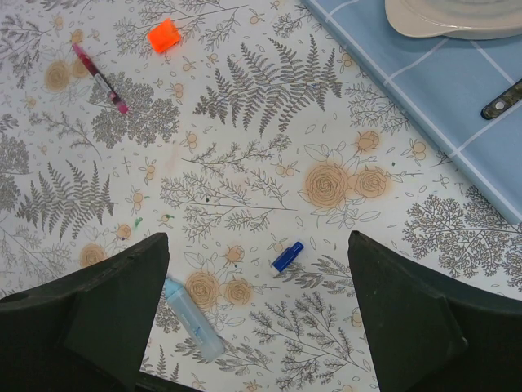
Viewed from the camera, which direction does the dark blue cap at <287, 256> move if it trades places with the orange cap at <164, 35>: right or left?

left

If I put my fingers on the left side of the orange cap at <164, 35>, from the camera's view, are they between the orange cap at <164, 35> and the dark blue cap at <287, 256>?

no

